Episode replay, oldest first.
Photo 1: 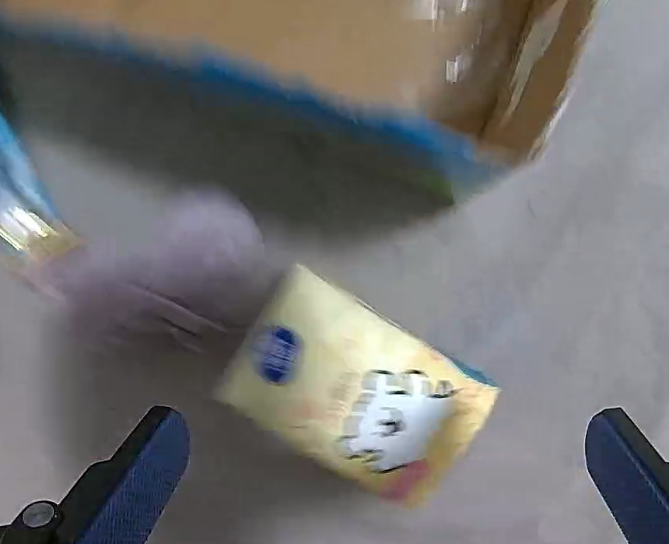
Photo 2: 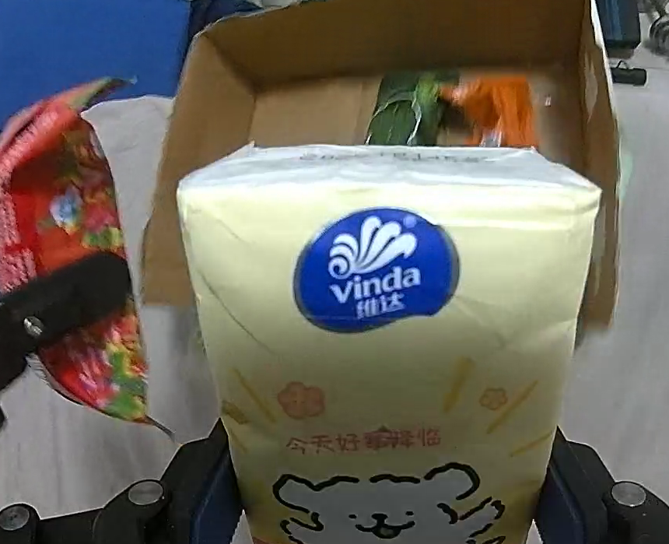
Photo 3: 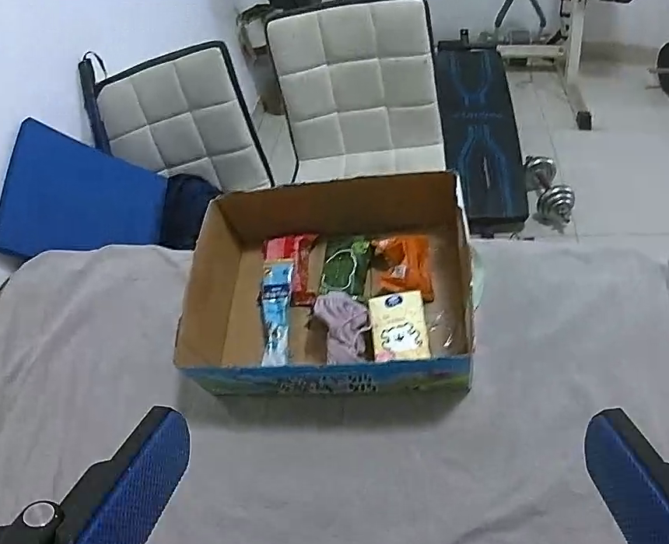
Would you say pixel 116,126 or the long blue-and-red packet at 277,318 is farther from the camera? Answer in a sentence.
Of pixel 116,126 and the long blue-and-red packet at 277,318, the one with the larger depth is pixel 116,126.
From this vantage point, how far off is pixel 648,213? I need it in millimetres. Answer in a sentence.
From the lens, pixel 648,213 is about 1421 millimetres away.
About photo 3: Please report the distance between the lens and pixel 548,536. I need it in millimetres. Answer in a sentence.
The distance between the camera and pixel 548,536 comes out to 414 millimetres.
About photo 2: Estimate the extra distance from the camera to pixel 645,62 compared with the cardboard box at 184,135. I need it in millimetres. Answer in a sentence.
How much farther pixel 645,62 is than the cardboard box at 184,135 from the camera: 577 millimetres.
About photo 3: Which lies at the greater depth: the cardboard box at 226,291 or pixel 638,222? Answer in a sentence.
Comparing pixel 638,222 and the cardboard box at 226,291, the more distant object is pixel 638,222.
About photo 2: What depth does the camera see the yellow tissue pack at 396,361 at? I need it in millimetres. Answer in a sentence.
Measured from the camera, the yellow tissue pack at 396,361 is 71 millimetres away.
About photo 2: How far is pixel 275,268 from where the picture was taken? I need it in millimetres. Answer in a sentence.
Pixel 275,268 lies at roughly 68 millimetres from the camera.
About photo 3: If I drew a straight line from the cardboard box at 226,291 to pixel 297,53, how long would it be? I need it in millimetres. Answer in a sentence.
Taking depth into account, the cardboard box at 226,291 and pixel 297,53 are 700 millimetres apart.
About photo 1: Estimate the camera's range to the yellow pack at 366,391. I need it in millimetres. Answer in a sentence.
The depth of the yellow pack at 366,391 is 148 millimetres.
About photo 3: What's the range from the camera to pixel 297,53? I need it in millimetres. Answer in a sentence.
The estimated depth of pixel 297,53 from the camera is 1084 millimetres.
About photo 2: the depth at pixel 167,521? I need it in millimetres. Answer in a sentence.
Pixel 167,521 sits 73 millimetres from the camera.
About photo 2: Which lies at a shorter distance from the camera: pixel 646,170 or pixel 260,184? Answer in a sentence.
Between pixel 260,184 and pixel 646,170, the nearer to the camera turns out to be pixel 260,184.
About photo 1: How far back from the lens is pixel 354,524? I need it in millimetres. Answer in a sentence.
The distance between the camera and pixel 354,524 comes out to 201 millimetres.
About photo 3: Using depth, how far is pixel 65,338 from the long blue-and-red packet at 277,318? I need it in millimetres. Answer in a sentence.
Between pixel 65,338 and the long blue-and-red packet at 277,318, the distance is 397 millimetres.
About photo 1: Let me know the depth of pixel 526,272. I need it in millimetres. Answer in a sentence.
From the look of it, pixel 526,272 is 196 millimetres from the camera.
